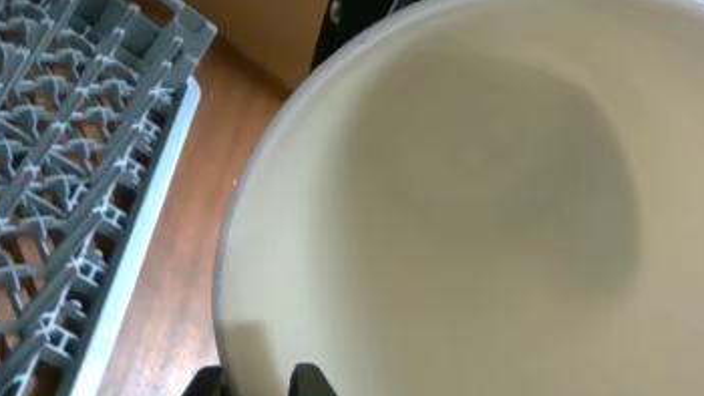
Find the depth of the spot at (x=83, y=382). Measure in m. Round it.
Estimated at 0.42 m.
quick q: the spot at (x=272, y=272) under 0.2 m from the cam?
yep
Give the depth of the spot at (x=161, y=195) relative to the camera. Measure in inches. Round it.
23 in or so.
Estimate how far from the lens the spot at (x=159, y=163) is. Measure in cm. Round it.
I'd estimate 60 cm.
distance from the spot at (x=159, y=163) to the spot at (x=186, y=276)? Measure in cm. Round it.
Estimated: 11 cm.
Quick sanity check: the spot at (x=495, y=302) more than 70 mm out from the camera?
yep
